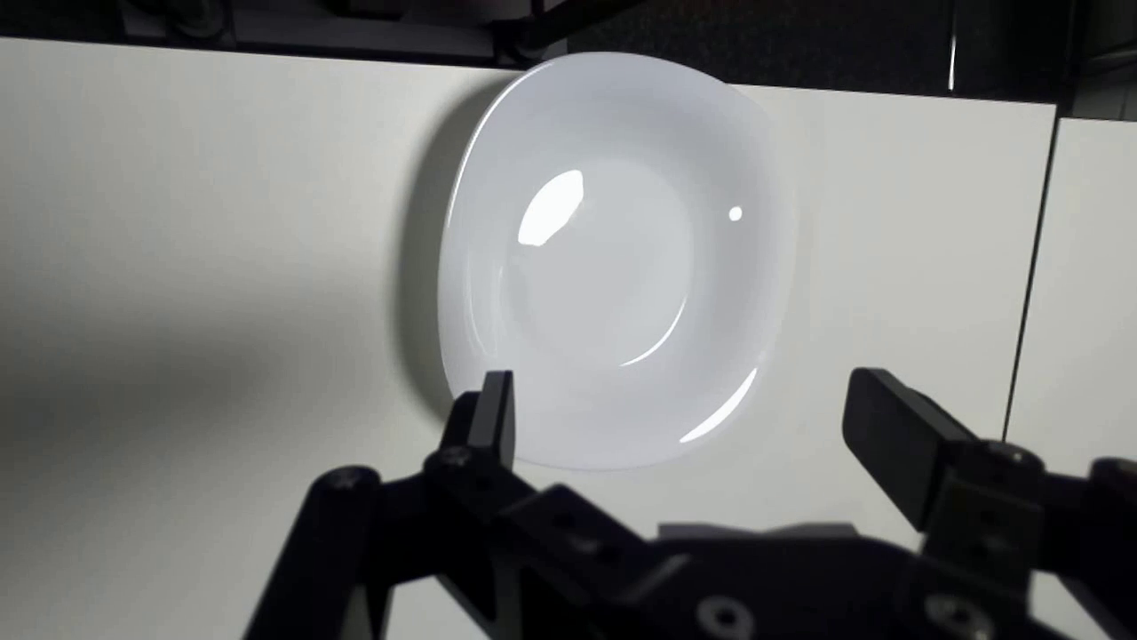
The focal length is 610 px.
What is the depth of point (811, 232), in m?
0.409
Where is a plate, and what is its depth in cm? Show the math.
Pixel: (604, 259)
Edge pixels: (578, 469), (652, 58)
Size in pixels = √((652 − 578)² + (469 − 58)²) = 418 px
True size ≈ 21.9 cm
Depth = focal length × true size ÷ size in pixels = 610 × 21.9 ÷ 418 = 32.0 cm
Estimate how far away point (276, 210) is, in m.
0.274
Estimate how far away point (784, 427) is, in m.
0.439
